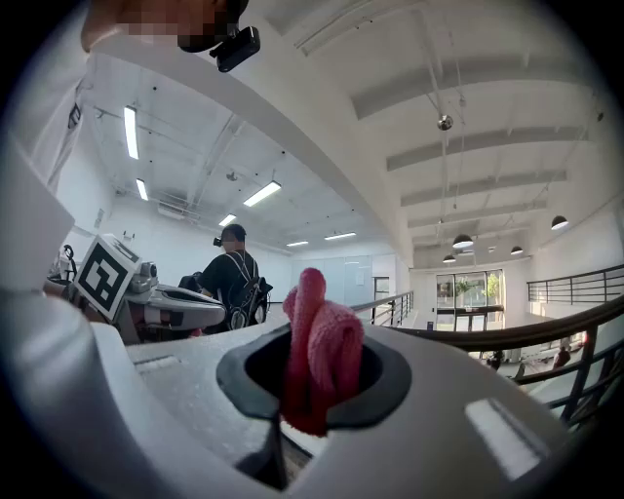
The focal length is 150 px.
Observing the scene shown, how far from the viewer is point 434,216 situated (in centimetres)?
434.2

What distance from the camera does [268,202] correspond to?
4.514 meters

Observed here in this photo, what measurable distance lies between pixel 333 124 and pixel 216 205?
503.6 cm

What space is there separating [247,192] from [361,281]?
4823 mm

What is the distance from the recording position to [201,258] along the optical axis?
14.134 feet

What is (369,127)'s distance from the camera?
2.019 meters

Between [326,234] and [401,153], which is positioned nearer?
[401,153]

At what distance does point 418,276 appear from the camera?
6.400 m

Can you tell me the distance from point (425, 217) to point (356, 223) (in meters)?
2.557

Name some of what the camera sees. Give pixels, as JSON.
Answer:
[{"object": "rail", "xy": [526, 330]}, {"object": "cloth", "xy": [317, 362]}]

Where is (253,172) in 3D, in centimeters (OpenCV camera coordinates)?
(-151.4, -172.2, 314.2)

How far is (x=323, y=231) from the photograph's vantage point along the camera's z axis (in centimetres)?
621.9

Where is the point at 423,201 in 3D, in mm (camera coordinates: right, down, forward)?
(2896, -1176, 3438)

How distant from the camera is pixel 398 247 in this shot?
324.4 centimetres

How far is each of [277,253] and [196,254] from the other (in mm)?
3367

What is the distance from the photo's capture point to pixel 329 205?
4.626 metres

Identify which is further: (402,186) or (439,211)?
(439,211)
